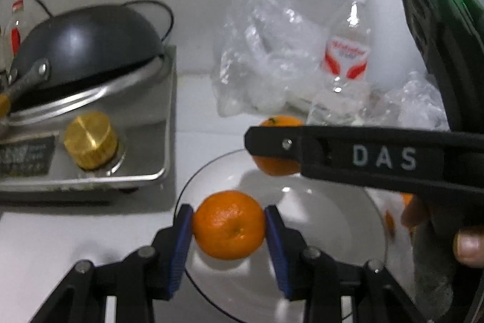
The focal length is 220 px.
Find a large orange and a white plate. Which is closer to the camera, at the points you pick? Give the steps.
Large orange: at (229, 218), depth: about 10.2 cm
White plate: at (336, 218), depth: about 18.3 cm
Comparison: 10.2 < 18.3
Answer: large orange
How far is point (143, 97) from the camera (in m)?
0.205
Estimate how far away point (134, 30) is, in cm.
26.7
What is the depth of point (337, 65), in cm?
21.1
